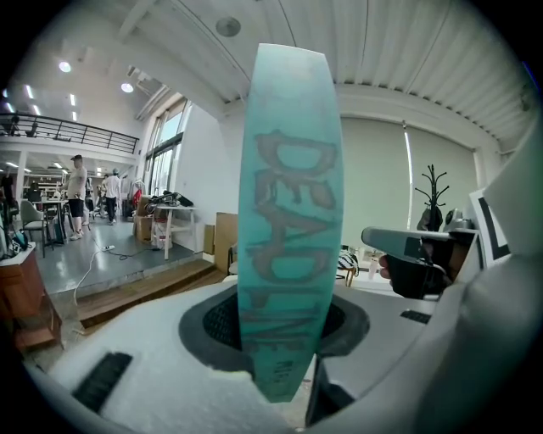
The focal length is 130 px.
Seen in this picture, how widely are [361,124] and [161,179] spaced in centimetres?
522.2

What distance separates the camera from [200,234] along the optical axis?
2.04 metres

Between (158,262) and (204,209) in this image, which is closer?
(158,262)

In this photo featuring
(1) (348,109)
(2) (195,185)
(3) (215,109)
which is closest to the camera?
(1) (348,109)

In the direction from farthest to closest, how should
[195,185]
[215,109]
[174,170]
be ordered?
[174,170]
[195,185]
[215,109]

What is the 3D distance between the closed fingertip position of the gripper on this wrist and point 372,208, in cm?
180.4

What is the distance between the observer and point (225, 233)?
1.91 metres

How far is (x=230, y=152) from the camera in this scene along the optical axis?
1.88 meters

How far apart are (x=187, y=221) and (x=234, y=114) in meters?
2.06

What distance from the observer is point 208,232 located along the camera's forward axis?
6.745 feet

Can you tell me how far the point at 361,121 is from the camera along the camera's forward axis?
131.9 centimetres

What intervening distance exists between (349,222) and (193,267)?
7.425 ft

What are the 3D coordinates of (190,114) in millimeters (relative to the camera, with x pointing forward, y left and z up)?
(2321, 1954, 2500)

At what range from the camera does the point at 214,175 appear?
2.02 metres

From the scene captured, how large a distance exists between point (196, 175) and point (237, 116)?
1304mm

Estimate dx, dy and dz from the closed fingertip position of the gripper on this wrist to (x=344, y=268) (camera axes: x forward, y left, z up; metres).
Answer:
(0.895, -0.648, -0.415)

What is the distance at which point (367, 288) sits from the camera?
1.22 meters

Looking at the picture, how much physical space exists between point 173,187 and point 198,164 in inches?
60.87

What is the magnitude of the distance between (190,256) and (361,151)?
293.9cm

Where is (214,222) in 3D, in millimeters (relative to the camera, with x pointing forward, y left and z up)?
(2046, 946, -110)

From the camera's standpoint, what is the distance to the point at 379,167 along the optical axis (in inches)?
51.03

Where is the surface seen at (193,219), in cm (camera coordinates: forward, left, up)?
(184.6, 122.6, -6.3)

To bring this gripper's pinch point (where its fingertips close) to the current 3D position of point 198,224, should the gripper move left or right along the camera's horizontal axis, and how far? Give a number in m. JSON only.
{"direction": "left", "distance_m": 1.218}

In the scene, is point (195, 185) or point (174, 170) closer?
point (195, 185)

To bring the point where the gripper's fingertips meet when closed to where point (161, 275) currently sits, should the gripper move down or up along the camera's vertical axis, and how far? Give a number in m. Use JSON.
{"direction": "down", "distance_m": 0.720}

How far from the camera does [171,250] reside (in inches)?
74.09

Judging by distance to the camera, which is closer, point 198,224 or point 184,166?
point 198,224
